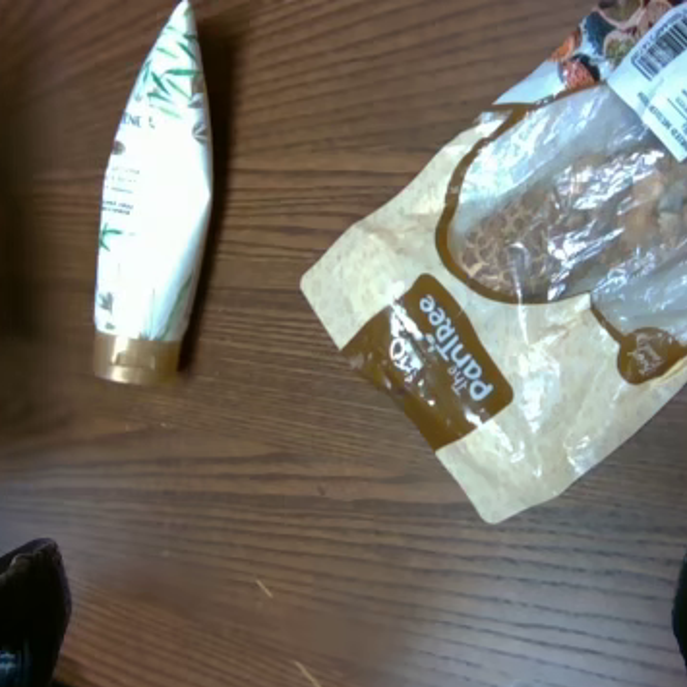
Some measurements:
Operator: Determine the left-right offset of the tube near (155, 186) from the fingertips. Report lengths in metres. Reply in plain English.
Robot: In the left-right direction, the tube near (155, 186) is displaced from the claw by 0.116 metres to the left.
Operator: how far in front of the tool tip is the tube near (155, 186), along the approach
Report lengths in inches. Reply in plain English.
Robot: For the fingertips to be even with the tube near (155, 186), the arm must advance 10.7 inches.
